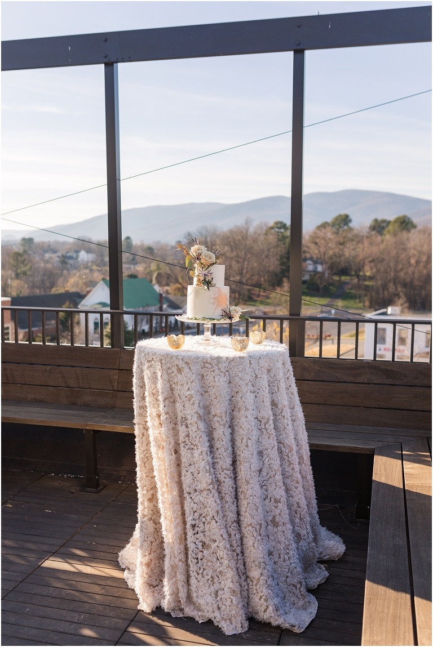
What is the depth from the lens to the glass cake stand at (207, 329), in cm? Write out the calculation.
Edge pixels: (175, 317), (229, 324)
Physical size across the line of sight ≈ 24.5 cm
Size in pixels = √((229 - 175)² + (324 - 317)²) = 54 px
Focal length ≈ 500 px
Depth = focal length × physical size / size in pixels = 500 × 24.5 / 54 = 226.9 cm
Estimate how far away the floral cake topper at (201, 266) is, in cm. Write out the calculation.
Edge pixels: (191, 238), (212, 287)
Physical size across the line of sight ≈ 22.8 cm
Size in pixels = √((212 - 191)² + (287 - 238)²) = 53 px
Depth = focal length × physical size / size in pixels = 500 × 22.8 / 53 = 215.1 cm
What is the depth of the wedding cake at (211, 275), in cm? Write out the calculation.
Edge pixels: (198, 238), (198, 321)
Physical size across the line of sight ≈ 35.7 cm
Size in pixels = 321 - 238 = 83 px
Depth = focal length × physical size / size in pixels = 500 × 35.7 / 83 = 215.1 cm
